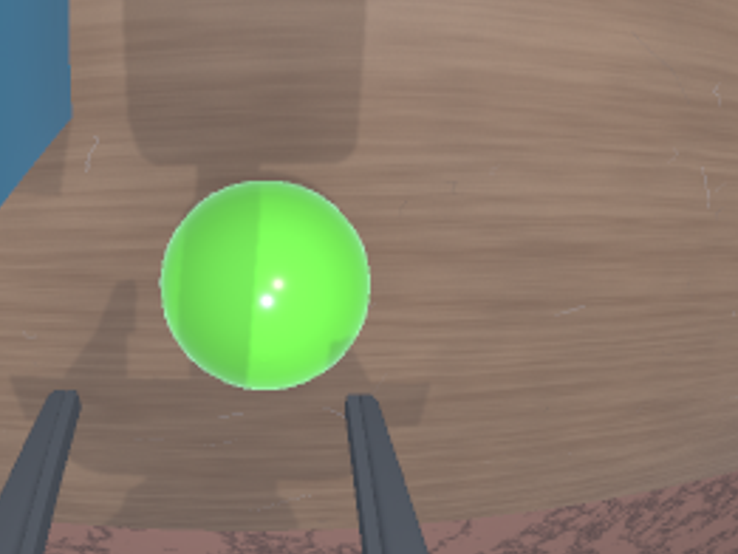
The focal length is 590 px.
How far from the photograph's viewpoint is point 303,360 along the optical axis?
139mm

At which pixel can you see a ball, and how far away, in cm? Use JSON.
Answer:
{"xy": [264, 284], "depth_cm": 12.9}

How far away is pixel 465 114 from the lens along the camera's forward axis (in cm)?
16.6

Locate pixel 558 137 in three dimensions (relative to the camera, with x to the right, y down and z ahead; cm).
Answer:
(6.0, -4.3, 17.4)

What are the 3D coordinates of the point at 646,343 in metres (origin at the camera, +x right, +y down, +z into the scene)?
(0.121, 0.028, 0.236)

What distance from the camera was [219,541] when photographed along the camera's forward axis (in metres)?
1.873

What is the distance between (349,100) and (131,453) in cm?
17.9

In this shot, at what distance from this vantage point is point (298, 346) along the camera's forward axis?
0.442 feet

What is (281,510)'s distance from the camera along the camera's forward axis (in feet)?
0.896

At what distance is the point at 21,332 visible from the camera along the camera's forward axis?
7.45 inches

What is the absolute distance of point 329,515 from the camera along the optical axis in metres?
0.281

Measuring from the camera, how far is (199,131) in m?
0.157
